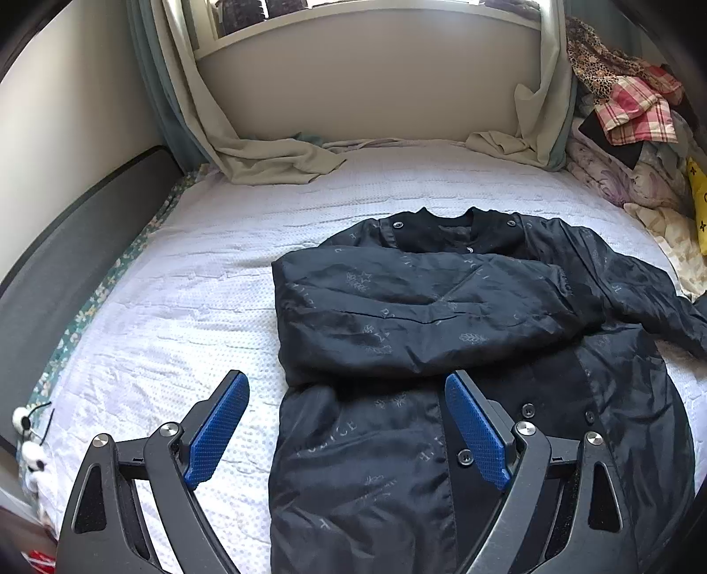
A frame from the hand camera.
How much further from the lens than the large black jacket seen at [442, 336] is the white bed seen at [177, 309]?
~148 millimetres

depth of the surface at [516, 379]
~218 millimetres

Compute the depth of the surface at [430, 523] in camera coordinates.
~141 millimetres

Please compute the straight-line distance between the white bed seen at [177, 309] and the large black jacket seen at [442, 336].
~401 millimetres

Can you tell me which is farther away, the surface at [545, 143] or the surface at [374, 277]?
the surface at [545, 143]

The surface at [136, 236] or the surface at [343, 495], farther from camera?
the surface at [136, 236]

